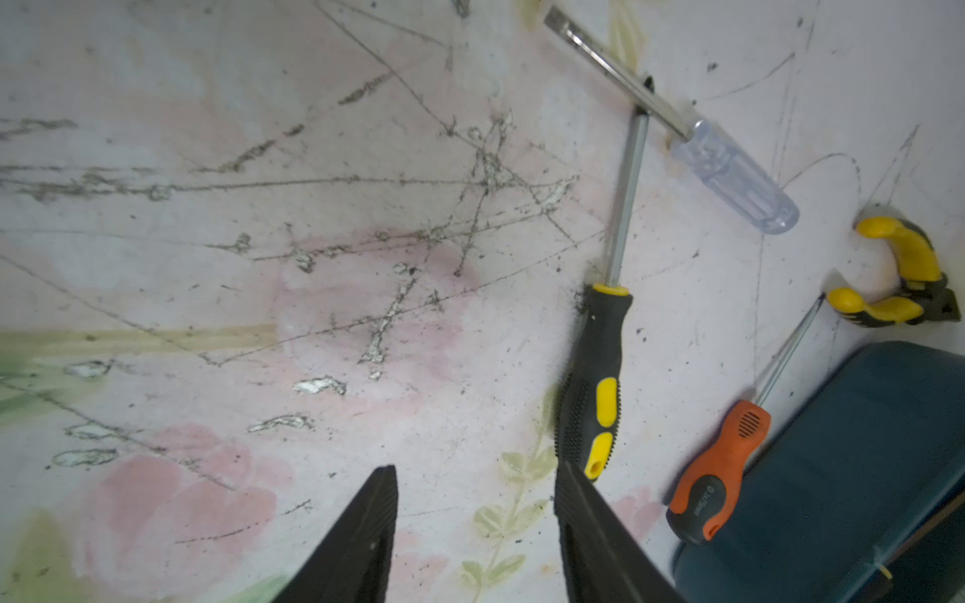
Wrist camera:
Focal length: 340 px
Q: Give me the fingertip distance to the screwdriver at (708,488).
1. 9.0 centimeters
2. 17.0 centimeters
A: 2.
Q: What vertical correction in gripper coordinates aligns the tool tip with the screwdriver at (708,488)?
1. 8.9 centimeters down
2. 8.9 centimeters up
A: 1.
